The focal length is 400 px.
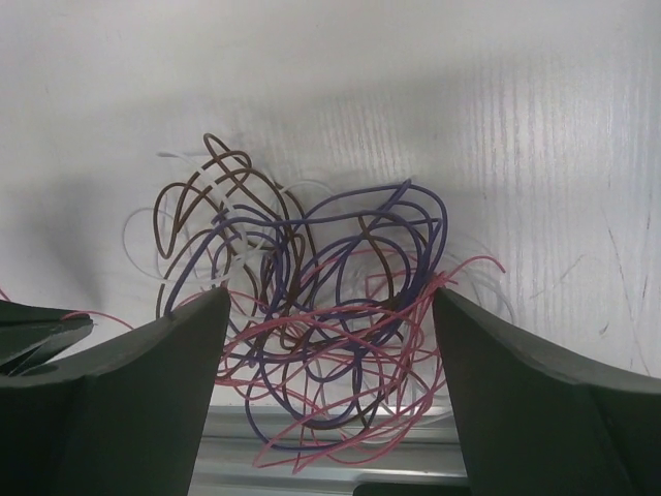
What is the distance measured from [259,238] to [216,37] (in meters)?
0.10

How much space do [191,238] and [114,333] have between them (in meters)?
0.09

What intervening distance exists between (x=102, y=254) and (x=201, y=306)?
15.1 cm

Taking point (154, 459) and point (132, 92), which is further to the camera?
point (132, 92)

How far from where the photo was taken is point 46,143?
0.23m

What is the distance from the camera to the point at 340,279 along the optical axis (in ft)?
0.68

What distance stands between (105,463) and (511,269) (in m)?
0.17

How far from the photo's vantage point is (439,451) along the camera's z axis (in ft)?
0.74

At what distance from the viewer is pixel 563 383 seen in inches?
2.60

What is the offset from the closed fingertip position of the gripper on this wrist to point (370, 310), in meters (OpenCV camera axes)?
(0.021, 0.011, 0.052)

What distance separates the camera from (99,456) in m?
0.07

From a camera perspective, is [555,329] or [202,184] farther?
[202,184]

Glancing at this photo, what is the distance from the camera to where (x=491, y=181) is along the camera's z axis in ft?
0.59

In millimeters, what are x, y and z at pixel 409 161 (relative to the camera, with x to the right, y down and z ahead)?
(36, -42, 184)

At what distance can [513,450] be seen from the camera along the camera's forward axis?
0.276 ft

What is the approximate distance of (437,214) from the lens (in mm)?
187

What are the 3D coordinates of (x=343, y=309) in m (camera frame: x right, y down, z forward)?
(0.006, 0.028, 0.204)

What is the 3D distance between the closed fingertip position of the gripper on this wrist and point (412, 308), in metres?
0.06

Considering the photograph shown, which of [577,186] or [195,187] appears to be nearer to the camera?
[577,186]

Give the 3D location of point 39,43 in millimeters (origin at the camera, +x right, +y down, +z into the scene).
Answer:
(-156, -112, 214)

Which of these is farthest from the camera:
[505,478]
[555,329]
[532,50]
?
[555,329]

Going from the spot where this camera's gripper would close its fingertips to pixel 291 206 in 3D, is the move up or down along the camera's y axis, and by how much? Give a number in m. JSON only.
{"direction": "up", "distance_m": 0.041}

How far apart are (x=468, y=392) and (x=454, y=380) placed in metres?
0.01

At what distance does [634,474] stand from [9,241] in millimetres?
316

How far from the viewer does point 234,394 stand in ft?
0.80

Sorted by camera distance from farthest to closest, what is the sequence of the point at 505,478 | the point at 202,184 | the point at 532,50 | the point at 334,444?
the point at 334,444
the point at 202,184
the point at 532,50
the point at 505,478

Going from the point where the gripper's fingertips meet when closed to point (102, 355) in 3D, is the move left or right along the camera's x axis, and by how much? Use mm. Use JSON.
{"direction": "left", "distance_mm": 47}
